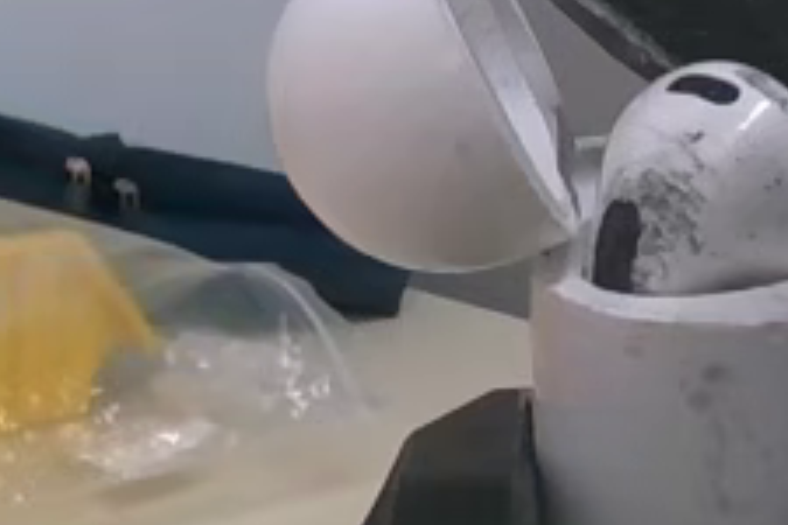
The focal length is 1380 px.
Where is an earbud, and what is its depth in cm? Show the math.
Position in the image: (719, 173)
Opposite edges: (714, 64), (714, 292)
Apparent size = 292 - 64 = 228 px
Actual size ~ 1.3 cm
Depth = focal length * actual size / apparent size = 1380 * 1.3 / 228 = 7.9 cm
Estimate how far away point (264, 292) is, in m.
0.54
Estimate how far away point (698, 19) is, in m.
0.09
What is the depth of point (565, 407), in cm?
8.0
